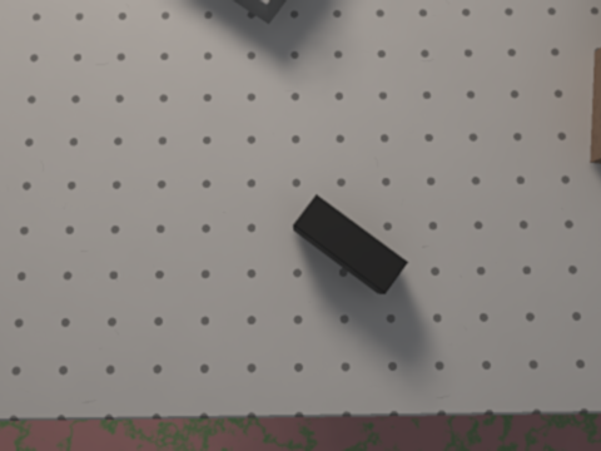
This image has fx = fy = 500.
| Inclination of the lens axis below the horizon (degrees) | 83 |
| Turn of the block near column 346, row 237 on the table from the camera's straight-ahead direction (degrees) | 56 |
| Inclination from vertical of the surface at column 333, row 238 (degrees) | 90 |
